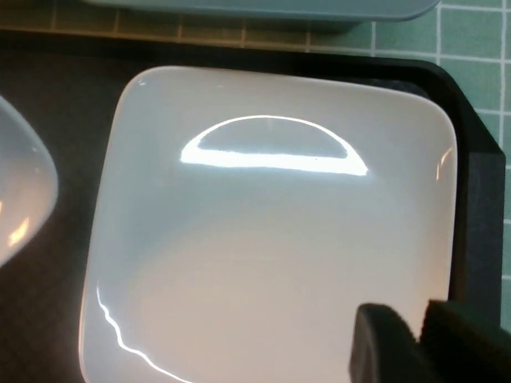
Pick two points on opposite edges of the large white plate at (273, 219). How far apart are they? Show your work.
True size ≈ 24.1 cm
Edge pixels: (93, 229), (449, 258)
Size in pixels = sqrt((449 - 93)^2 + (258 - 229)^2) = 357 px
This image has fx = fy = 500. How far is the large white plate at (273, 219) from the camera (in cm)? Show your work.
Distance = focal length * true size / size in pixels = 500 * 24.1 / 357 = 33.8 cm
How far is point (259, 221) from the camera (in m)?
0.35
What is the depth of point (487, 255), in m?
0.33
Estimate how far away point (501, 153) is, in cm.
33.6
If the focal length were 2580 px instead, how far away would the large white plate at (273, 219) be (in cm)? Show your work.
Distance = focal length * true size / size in pixels = 2580 * 24.1 / 357 = 174.2 cm
